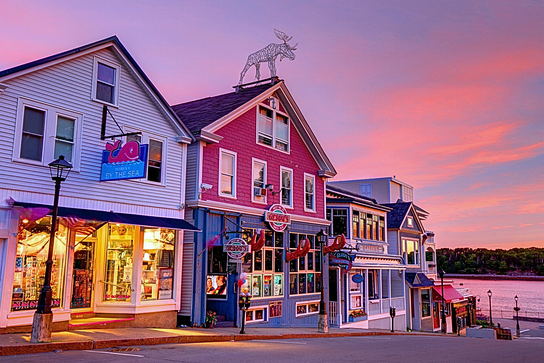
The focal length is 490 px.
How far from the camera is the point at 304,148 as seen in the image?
27.2 meters

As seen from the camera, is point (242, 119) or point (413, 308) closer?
point (242, 119)

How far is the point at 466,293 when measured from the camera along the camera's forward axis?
54880 mm

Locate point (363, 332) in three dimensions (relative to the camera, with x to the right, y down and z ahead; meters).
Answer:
(4.85, 8.01, 26.02)

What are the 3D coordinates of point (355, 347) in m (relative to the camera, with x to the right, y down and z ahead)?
(2.70, 5.40, 15.92)

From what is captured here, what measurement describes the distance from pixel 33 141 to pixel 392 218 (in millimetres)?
31270

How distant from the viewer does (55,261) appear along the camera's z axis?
15192 millimetres

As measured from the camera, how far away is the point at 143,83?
1828cm

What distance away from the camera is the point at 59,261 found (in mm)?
15272

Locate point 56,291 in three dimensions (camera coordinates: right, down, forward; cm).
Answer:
(-668, 339, 1498)

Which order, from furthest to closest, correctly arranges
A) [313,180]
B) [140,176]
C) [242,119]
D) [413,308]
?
1. [413,308]
2. [313,180]
3. [242,119]
4. [140,176]

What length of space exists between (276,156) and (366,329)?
45.3ft

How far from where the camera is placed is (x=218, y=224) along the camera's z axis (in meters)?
20.5

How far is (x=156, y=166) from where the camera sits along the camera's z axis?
61.5 feet

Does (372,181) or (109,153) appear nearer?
(109,153)

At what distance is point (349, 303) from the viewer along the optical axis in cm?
3015

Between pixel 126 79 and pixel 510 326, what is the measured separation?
195ft

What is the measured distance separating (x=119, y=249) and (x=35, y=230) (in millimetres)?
3775

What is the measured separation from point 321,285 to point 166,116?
12854 mm

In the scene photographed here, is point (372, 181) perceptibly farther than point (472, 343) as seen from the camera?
Yes

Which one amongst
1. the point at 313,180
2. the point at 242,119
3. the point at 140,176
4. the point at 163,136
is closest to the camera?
the point at 140,176

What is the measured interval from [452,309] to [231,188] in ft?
124

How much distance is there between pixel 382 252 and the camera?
3503 cm
